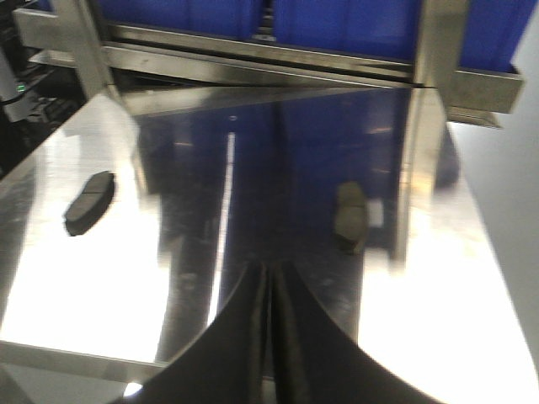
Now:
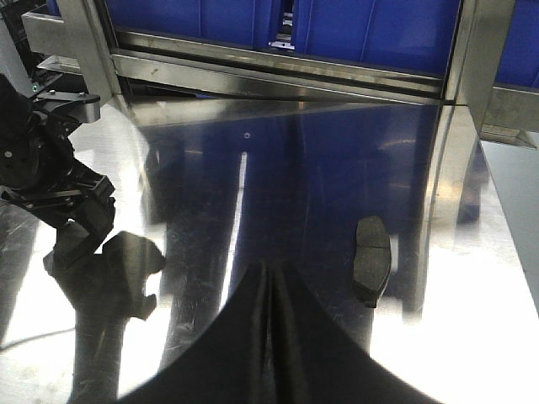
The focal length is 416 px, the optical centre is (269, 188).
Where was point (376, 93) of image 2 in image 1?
[352, 78]
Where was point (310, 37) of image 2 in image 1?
[290, 28]
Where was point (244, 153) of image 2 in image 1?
[232, 133]
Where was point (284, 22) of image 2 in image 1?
[264, 16]
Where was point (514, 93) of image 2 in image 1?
[478, 76]
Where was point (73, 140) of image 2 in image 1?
[69, 127]
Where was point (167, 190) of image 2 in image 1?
[162, 167]
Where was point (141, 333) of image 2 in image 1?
[147, 284]
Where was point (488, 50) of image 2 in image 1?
[453, 36]
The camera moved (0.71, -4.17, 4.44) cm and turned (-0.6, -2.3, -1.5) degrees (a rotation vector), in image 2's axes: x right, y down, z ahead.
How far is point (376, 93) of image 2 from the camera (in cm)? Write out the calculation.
In image 1: (352, 78)
Lens distortion: small
Without the rotation = (352, 78) rotated by (0.6, 2.3, 1.5) degrees = (373, 75)
Disparity in y = 75 − 93 = -18 px
Pixels from centre = 75 − 188 = -113 px
Depth = (focal length × move down − pixels from centre × move ahead) / disparity = (416 × (-4.17) − (-113) × 4.44) / (-18) = (-1734.72 − (-501.72)) / (-18) = -1233 / (-18) = 68.5 cm
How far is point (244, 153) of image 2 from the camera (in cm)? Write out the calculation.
In image 1: (232, 133)
Lens distortion: small
Without the rotation = (232, 133) rotated by (0.6, 2.3, 1.5) degrees = (250, 128)
Disparity in y = 128 − 153 = -25 px
Pixels from centre = 128 − 188 = -60 px
Depth = (focal length × move down − pixels from centre × move ahead) / disparity = (416 × (-4.17) − (-60) × 4.44) / (-25) = (-1734.72 − (-266.4)) / (-25) = -1468.32 / (-25) = 58.7 cm
